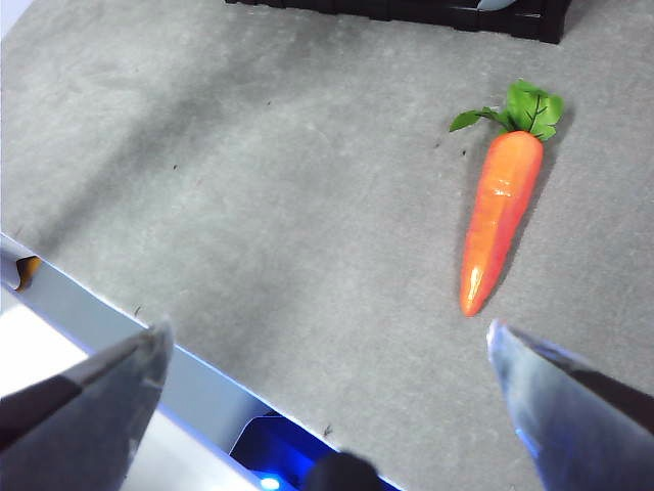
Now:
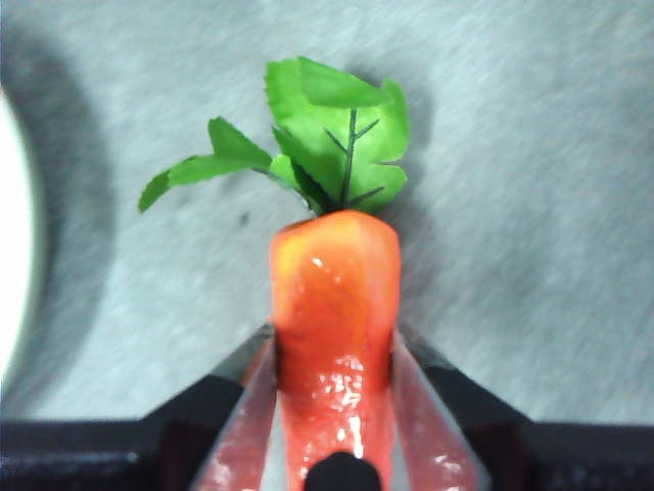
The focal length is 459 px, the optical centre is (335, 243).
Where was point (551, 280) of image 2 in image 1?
[602, 175]
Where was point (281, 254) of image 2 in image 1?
[493, 141]
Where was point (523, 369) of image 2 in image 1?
[587, 208]
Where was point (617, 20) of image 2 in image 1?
[635, 84]
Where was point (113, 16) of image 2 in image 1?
[412, 77]
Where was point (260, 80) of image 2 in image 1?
[476, 101]
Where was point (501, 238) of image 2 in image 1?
[581, 160]
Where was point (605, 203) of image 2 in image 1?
[627, 147]
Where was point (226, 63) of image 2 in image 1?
[461, 95]
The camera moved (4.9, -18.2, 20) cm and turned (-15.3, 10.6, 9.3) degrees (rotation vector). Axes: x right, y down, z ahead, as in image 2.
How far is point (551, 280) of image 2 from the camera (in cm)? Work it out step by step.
Match in image 1: (602, 175)
Lens distortion: small
Corrected for the turn = (602, 175) rotated by (15.3, -10.6, -9.3) degrees = (492, 16)
Shift in y = 16 - 280 = -264 px
Pixels from centre = 16 - 243 = -227 px
Depth = (focal length · move down - pixels from centre · move ahead) / shift = (459 · (-18.2) - (-227) · 20) / (-264) = (-8353.8 - (-4540)) / (-264) = -3813.8 / (-264) = 14.4 cm
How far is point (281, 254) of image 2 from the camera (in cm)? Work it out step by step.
Match in image 1: (493, 141)
Lens distortion: small
Corrected for the turn = (493, 141) rotated by (15.3, -10.6, -9.3) degrees = (385, -11)
Shift in y = -11 - 254 = -265 px
Pixels from centre = -11 - 243 = -254 px
Depth = (focal length · move down - pixels from centre · move ahead) / shift = (459 · (-18.2) - (-254) · 20) / (-265) = (-8353.8 - (-5080)) / (-265) = -3273.8 / (-265) = 12.4 cm
